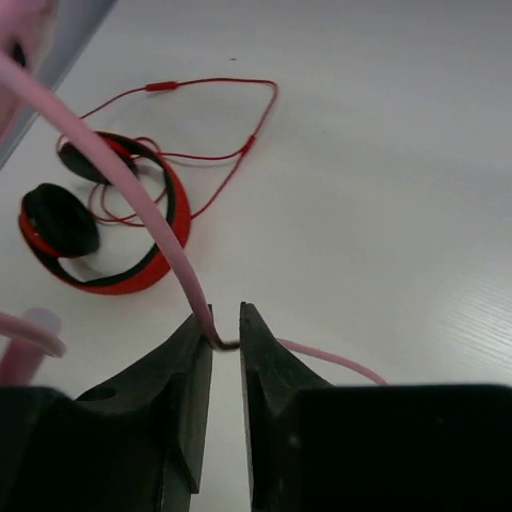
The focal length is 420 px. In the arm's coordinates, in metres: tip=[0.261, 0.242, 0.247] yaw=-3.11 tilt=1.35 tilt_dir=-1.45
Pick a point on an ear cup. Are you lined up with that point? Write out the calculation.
Ear cup: at (58, 224)
Spot straight below the gripper: (337, 398)
Error right in the image ≈ -0.251 m
Error up in the image ≈ 0.176 m
Image right, in the arm's axes = (cos(yaw), sin(yaw)) = (cos(-3.11), sin(-3.11)) = (-1.000, -0.032)
Image up, in the arm's axes = (-sin(yaw), cos(yaw)) = (0.032, -1.000)
Move = error right × image right + error up × image up = -0.251 × (-1.000, -0.032) + 0.176 × (0.032, -1.000) = (0.257, -0.168) m
New position = tip + move = (0.261, 0.242) + (0.257, -0.168) = (0.518, 0.074) m
Distance to move = √(0.257² + (-0.168)²) = 0.307 m
Lined up (within 0.02 m)? 0.307 ≥ 0.02, so no
